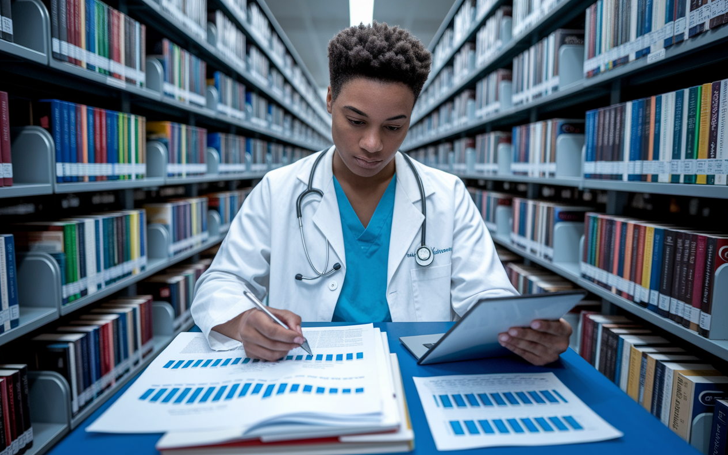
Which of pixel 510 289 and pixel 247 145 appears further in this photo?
pixel 247 145

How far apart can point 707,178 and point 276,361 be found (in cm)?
122

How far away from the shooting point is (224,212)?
315 cm

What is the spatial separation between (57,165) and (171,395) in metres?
1.21

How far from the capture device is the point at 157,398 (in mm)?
577

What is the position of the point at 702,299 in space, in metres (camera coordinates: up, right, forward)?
(-0.19, 0.89, 1.09)

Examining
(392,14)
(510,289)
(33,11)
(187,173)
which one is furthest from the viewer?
(392,14)

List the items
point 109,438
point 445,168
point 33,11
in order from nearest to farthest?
point 109,438, point 33,11, point 445,168

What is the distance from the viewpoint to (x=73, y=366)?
145 centimetres

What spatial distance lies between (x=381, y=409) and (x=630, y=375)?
49.7 inches

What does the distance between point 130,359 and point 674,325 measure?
6.72 feet

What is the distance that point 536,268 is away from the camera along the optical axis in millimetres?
2522

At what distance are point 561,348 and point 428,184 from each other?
68cm

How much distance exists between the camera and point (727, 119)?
105 cm

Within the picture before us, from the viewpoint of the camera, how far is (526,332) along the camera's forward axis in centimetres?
70

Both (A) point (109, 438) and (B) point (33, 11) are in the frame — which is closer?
(A) point (109, 438)

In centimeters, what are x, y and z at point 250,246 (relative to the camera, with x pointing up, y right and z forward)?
(-5, -31, 115)

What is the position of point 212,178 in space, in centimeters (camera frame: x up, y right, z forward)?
(32, -101, 277)

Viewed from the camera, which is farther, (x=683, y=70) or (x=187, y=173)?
(x=187, y=173)

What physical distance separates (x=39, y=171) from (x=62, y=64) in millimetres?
370

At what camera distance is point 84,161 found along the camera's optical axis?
5.06ft

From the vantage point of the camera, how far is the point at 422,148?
21.1 feet

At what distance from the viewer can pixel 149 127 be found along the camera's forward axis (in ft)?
7.30
